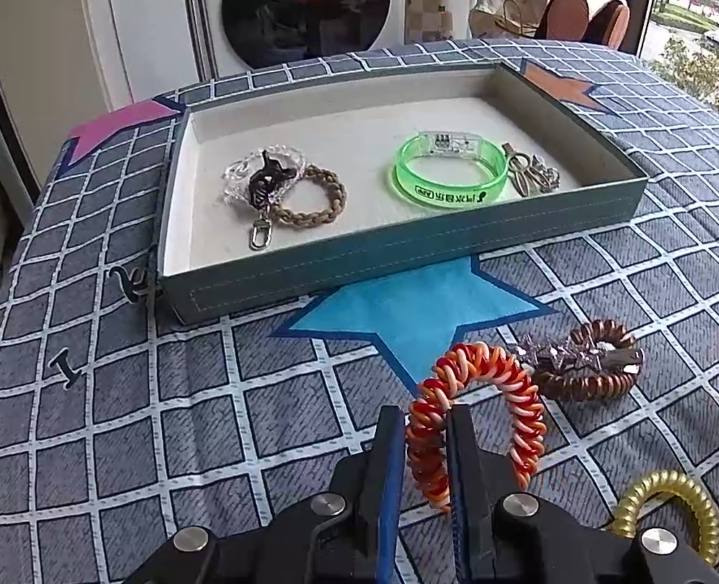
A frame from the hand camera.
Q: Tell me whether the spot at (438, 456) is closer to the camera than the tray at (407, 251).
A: Yes
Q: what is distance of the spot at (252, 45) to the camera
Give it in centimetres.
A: About 114 centimetres.
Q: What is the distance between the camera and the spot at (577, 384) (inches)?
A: 6 inches or so.
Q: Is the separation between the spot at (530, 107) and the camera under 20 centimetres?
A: No
